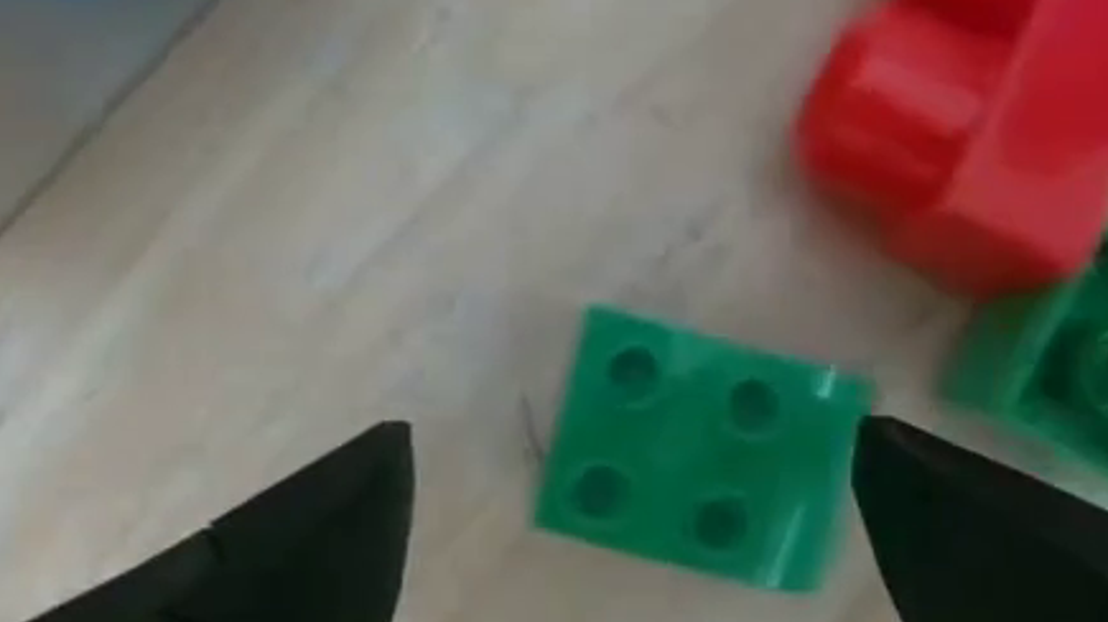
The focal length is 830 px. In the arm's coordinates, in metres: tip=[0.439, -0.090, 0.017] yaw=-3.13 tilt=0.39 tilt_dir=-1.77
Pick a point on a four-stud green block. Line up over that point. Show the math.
Four-stud green block: at (701, 447)
Going straight down, the gripper lands at: (626, 443)
Offset right in the image ~ 0.010 m
Offset up in the image ~ -0.001 m
Image right, in the arm's axes = (cos(yaw), sin(yaw)) = (cos(-3.13), sin(-3.13)) = (-1.000, -0.012)
Image up, in the arm's axes = (-sin(yaw), cos(yaw)) = (0.012, -1.000)
Move = offset right * image right + offset up * image up = 0.010 * (-1.000, -0.012) + (-0.001) * (0.012, -1.000) = (-0.010, 0.001) m
New position = tip + move = (0.439, -0.090) + (-0.010, 0.001) = (0.429, -0.089) m
Distance to move = sqrt((-0.010)**2 + 0.001**2) = 0.010 m
Lined up before the move (within 0.02 m)? 0.010 < 0.02, so yes
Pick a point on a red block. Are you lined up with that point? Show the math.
Red block: at (1017, 52)
Going straight down, the gripper lands at: (626, 443)
Offset right in the image ~ 0.044 m
Offset up in the image ~ 0.047 m
Image right, in the arm's axes = (cos(yaw), sin(yaw)) = (cos(-3.13), sin(-3.13)) = (-1.000, -0.012)
Image up, in the arm's axes = (-sin(yaw), cos(yaw)) = (0.012, -1.000)
Move = offset right * image right + offset up * image up = 0.044 * (-1.000, -0.012) + 0.047 * (0.012, -1.000) = (-0.043, -0.048) m
New position = tip + move = (0.439, -0.090) + (-0.043, -0.048) = (0.396, -0.138) m
Distance to move = sqrt((-0.043)**2 + (-0.048)**2) = 0.064 m
Lined up (within 0.02 m)? 0.064 >= 0.02, so no
